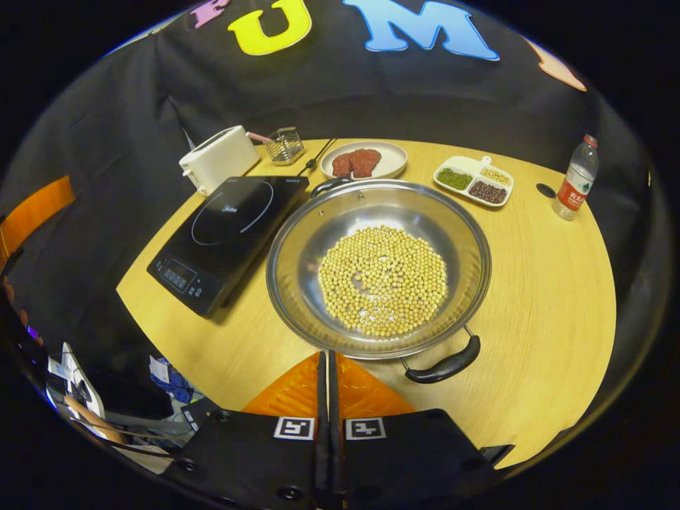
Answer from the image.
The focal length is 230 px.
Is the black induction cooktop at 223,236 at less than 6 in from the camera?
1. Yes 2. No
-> 2
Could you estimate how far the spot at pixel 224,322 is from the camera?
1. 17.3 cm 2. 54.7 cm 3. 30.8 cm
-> 3
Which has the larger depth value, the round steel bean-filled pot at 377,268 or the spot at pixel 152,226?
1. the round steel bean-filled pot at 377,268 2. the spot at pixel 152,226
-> 2
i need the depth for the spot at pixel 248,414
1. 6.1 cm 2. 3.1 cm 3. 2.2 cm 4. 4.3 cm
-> 1
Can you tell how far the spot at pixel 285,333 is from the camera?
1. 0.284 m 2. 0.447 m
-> 1
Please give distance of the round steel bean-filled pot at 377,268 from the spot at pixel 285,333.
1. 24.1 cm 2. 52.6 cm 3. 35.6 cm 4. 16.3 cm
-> 4
